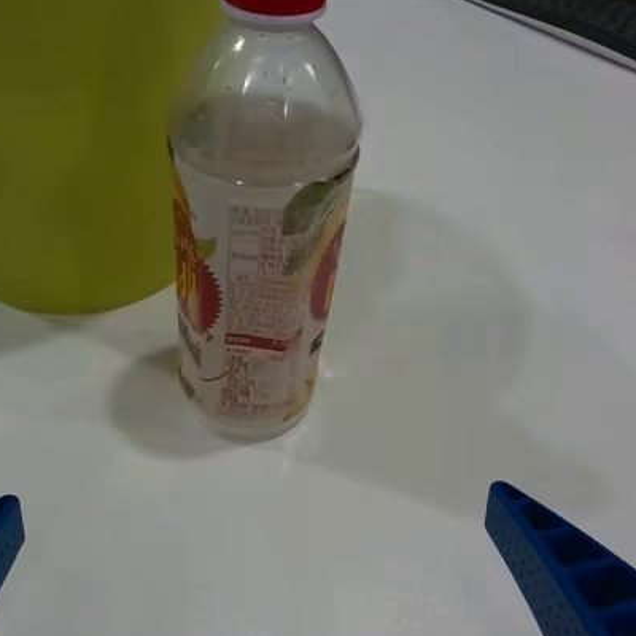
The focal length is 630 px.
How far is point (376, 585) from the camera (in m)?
0.251
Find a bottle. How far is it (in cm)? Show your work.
Pixel: (263, 185)
Edges: (171, 154), (350, 188)
Size in pixels = sqrt((350 - 171)^2 + (188 - 154)^2) = 182 px
Real size ≈ 6.3 cm
Distance from the camera = focal length * real size / size in pixels = 630 * 6.3 / 182 = 21.8 cm
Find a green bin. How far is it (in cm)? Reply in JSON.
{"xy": [53, 58], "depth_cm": 24.5}
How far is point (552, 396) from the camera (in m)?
0.324
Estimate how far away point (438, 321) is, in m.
0.360
